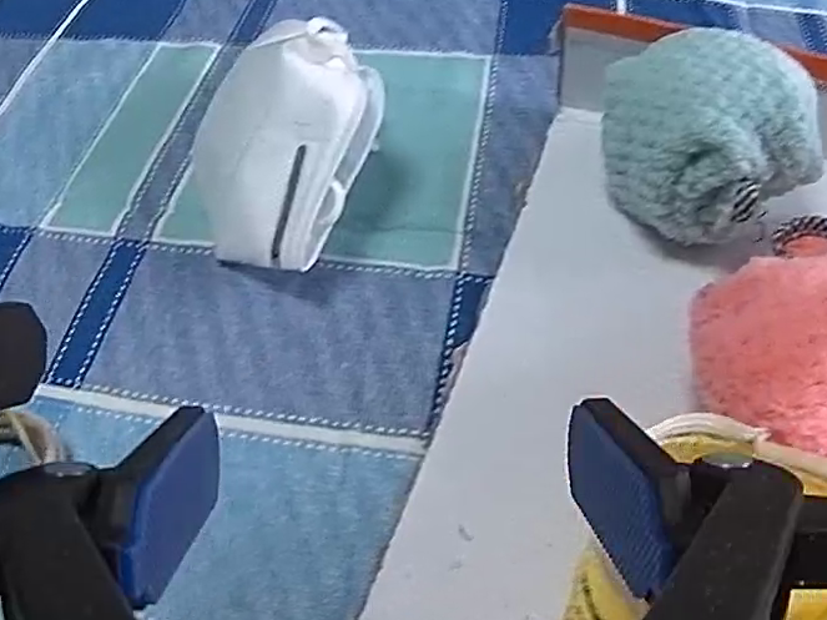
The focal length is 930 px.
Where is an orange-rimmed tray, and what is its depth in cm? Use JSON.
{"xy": [508, 448], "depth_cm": 26.9}
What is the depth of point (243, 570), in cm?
24.6
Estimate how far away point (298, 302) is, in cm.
32.2
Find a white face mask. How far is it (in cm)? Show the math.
Location: (287, 154)
Opposite edges: (225, 265), (338, 24)
Size in the image = √((338 − 225)² + (265 − 24)²) = 266 px
Physical size ≈ 9.6 cm
Depth = focal length × physical size ÷ size in the image = 930 × 9.6 ÷ 266 = 33.6 cm
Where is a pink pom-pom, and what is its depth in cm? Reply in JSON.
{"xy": [817, 358], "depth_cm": 21.6}
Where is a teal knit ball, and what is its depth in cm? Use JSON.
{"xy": [707, 129], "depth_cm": 28.4}
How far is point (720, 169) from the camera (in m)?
0.285
